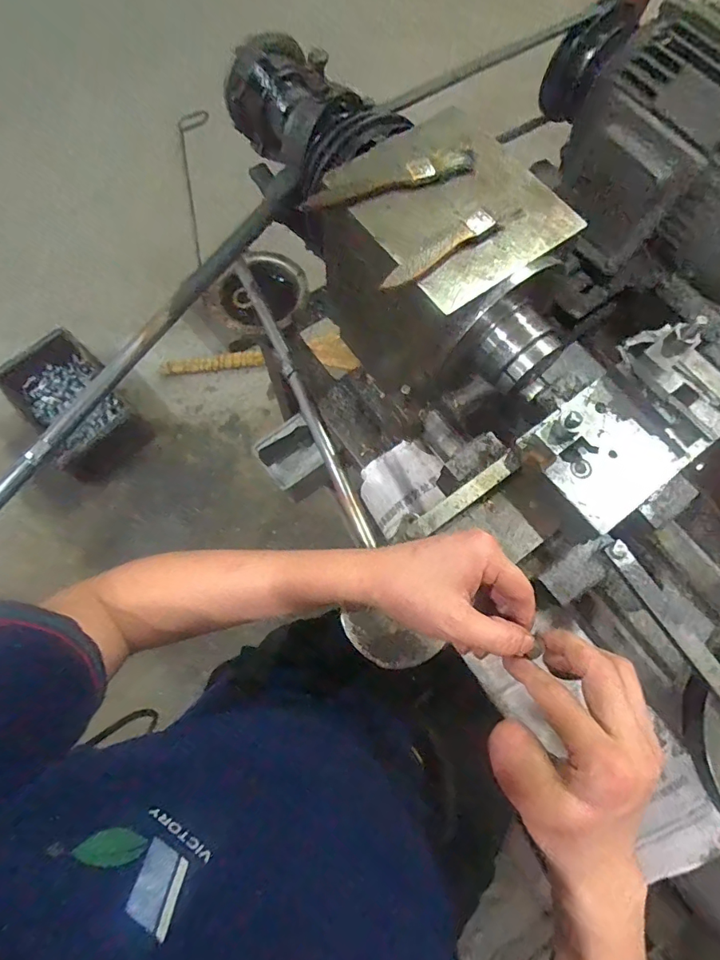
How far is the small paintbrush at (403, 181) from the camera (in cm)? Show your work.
Edges: (304, 208), (474, 156)
Real size parallel to the image plane ~ 15.1 cm
Size in the image = sqrt((474 - 304)**2 + (208 - 156)**2) = 178 px
Focal length ~ 470 px
Depth = focal length * real size / size in the image = 470 * 15.1 / 178 = 39.9 cm
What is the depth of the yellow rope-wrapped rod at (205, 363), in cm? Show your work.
Edges: (160, 370), (264, 357)
Real size parallel to the image plane ~ 32.7 cm
Size in the image = sqrt((264 - 160)**2 + (370 - 357)**2) = 105 px
Depth = focal length * real size / size in the image = 470 * 32.7 / 105 = 146.4 cm
